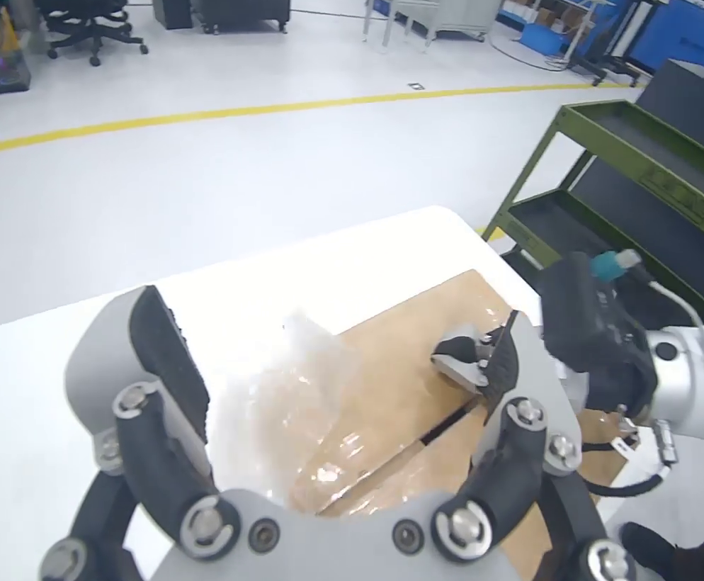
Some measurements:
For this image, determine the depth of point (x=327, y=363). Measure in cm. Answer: Somewhere near 30.6cm.
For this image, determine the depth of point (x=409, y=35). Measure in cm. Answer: Somewhere near 373.8cm.
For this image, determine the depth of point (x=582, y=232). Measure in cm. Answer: Somewhere near 113.9cm.
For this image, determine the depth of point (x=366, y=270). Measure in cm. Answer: Somewhere near 60.9cm.
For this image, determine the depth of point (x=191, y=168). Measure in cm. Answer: Somewhere near 166.3cm.
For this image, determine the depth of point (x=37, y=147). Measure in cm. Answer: Somewhere near 155.8cm.
